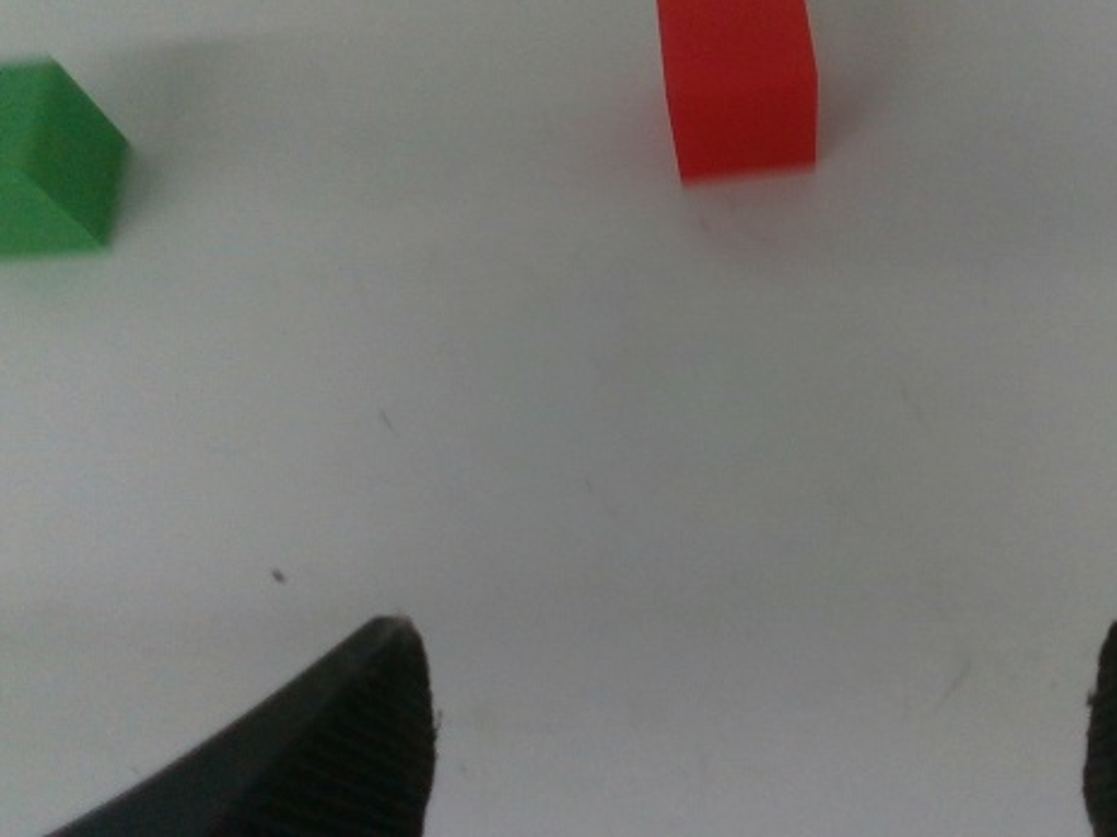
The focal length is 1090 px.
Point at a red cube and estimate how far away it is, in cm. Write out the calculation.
Pixel: (741, 73)
Endpoints: (663, 83), (816, 64)
Apparent span = sqrt((816 - 663)^2 + (83 - 64)^2) = 154 px
True span: about 4.9 cm
Depth = focal length * true span / apparent span = 1090 * 4.9 / 154 = 34.7 cm
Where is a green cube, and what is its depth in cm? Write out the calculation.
Pixel: (22, 157)
Endpoints: (30, 61), (30, 256)
Apparent span = 256 - 61 = 195 px
True span: about 6.8 cm
Depth = focal length * true span / apparent span = 1090 * 6.8 / 195 = 38.0 cm
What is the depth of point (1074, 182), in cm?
38.4
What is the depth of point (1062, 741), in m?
0.315
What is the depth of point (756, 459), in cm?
35.4
